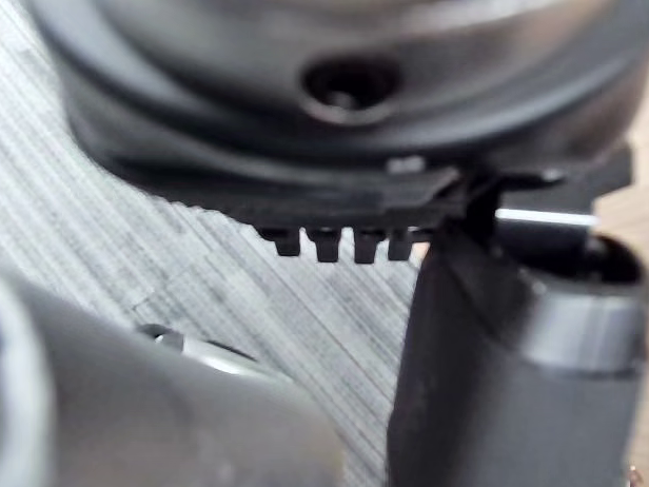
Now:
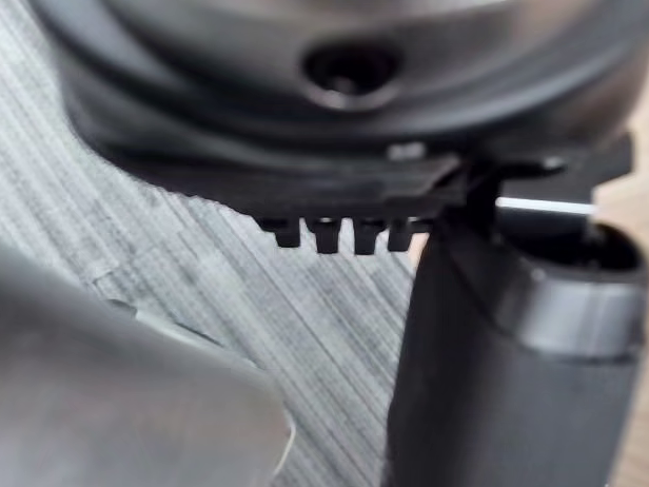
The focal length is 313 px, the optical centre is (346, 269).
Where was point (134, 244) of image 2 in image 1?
[166, 270]
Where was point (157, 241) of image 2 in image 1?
[186, 266]
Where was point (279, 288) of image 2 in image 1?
[301, 300]
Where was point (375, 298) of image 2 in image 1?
[393, 303]
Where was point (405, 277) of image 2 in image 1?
hidden
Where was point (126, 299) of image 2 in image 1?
[164, 322]
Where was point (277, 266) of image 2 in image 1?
[298, 279]
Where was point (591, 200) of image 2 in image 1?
moved
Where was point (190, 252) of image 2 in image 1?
[217, 273]
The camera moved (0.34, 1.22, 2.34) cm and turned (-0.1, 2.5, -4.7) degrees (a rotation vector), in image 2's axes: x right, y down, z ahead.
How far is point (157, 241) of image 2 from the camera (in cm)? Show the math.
In image 1: (186, 266)
Lens distortion: small
Corrected for the turn = (186, 266) rotated by (0.1, -2.5, 4.7) degrees = (169, 251)
Shift in x = 169 - 157 = 12 px
Pixels from centre = 169 - 346 = -177 px
Depth = (focal length * move right - pixels from centre * move ahead) / shift = (313 * 0.34 - (-177) * 2.34) / 12 = (106.42 - (-414.18)) / 12 = 520.6 / 12 = 43.4 cm
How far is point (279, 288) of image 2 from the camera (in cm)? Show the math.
In image 1: (301, 300)
Lens distortion: small
Corrected for the turn = (301, 300) rotated by (0.1, -2.5, 4.7) degrees = (285, 295)
Shift in y = 295 - 288 = 7 px, too small to triangulate
Depth by eye ≈ 45.6 cm
